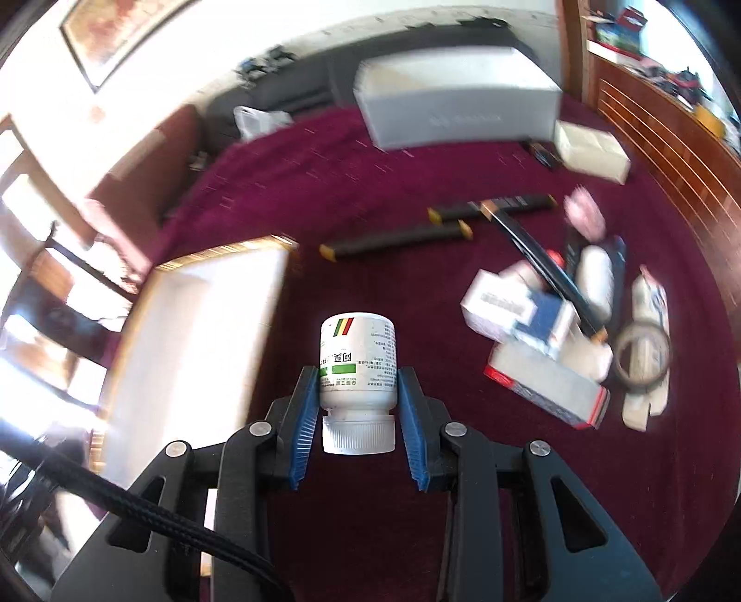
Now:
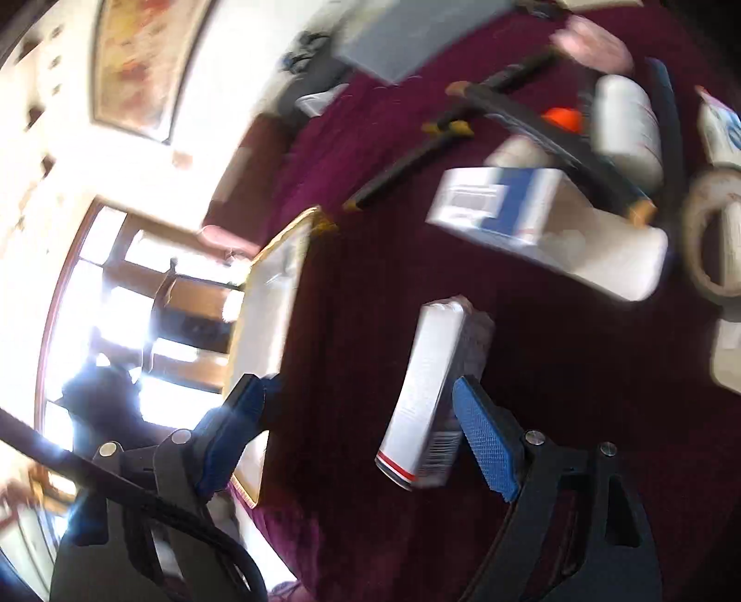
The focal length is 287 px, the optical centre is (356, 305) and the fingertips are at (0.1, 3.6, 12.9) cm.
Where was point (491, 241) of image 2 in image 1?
[508, 334]
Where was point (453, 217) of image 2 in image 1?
[483, 310]
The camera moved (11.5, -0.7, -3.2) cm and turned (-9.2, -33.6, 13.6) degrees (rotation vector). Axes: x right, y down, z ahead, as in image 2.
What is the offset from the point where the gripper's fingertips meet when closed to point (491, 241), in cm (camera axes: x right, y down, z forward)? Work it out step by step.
Same point in image 1: (508, 334)
Lens distortion: too large to triangulate
Depth by eye ≈ 11.2 cm
Right of the camera ≈ 5.9 cm
Down from the camera ≈ -2.8 cm
Offset = (right, down, depth) - fingertips = (5.9, -2.8, 11.2) - (0.1, 3.6, 12.9) = (5.8, -6.4, -1.7) cm
If I closed now, would that point be between the fingertips? no
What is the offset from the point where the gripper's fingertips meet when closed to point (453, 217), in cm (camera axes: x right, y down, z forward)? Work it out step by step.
Same point in image 1: (483, 310)
Lens distortion: small
Without the rotation = (483, 310) rotated by (9.2, 33.6, -13.6) degrees = (801, 166)
Disparity in x = 801 - 453 = 348 px
Pixels from centre = 801 - 356 = 445 px
Depth = (focal length × move right - pixels from centre × move ahead) / disparity = (287 × 11.5 - 445 × (-3.2)) / 348 = (3300.5 - (-1424)) / 348 = 4724.5 / 348 = 13.6 cm
Right of the camera ≈ 5.0 cm
Down from the camera ≈ -4.5 cm
Offset = (right, down, depth) - fingertips = (5.0, -4.5, 13.6) - (0.1, 3.6, 12.9) = (4.9, -8.1, 0.7) cm
If I closed now, would that point be between the fingertips? no
